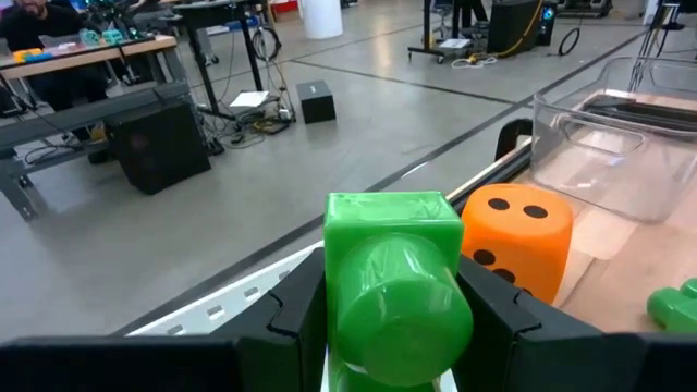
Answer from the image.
How far does the green brick located at (392, 272) lie from the point of view of this shot? Give it in m. -> 0.07 m
How far does pixel (245, 111) lie from the point of view of this shot? Give it in m. -> 3.05 m
How far does pixel (460, 105) lie from the point of view of this shot? Give it in m. -> 2.91 m
How far does pixel (45, 133) lie from the point of view of this shot? Give it in m. -> 2.11 m
How far does pixel (406, 355) lie from the point of view of this shot? Give it in m. -> 0.07 m
How far does pixel (117, 223) lie from the point of view of this shot? Give it in m. -> 2.03 m
How much larger is the depth of pixel (83, 21) than that of pixel (11, 243)? Give it in m. -> 0.46 m
